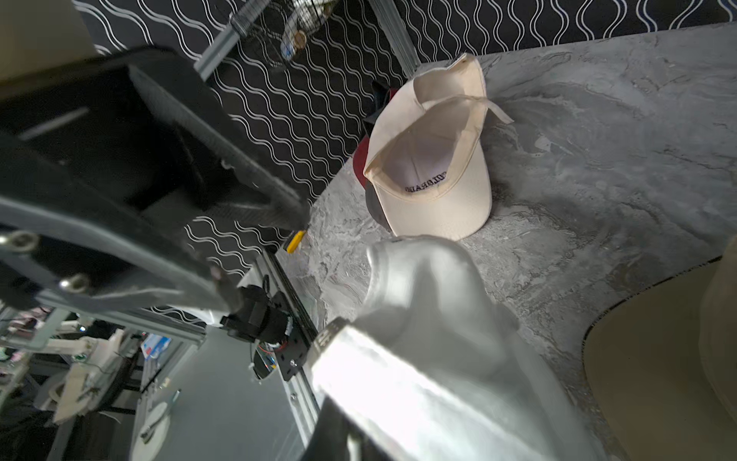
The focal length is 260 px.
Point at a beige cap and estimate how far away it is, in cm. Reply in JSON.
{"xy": [426, 170], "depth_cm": 44.8}
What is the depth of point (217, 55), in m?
0.57
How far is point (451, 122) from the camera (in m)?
0.42
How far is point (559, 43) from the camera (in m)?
0.53
